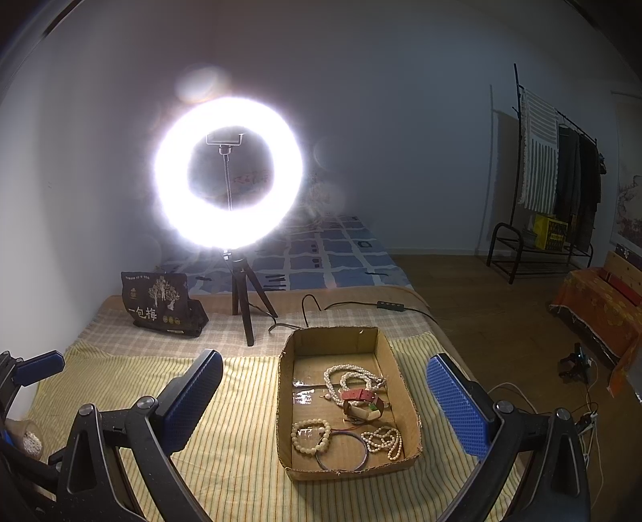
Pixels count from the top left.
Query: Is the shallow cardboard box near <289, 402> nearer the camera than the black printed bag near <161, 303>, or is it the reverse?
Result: shallow cardboard box
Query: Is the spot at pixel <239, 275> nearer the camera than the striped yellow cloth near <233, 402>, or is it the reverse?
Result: striped yellow cloth near <233, 402>
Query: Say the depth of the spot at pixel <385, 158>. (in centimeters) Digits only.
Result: 155.3
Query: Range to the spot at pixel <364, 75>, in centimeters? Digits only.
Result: 126.1
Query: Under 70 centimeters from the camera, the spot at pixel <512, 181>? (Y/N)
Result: N
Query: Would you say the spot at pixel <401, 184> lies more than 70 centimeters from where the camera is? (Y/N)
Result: Y
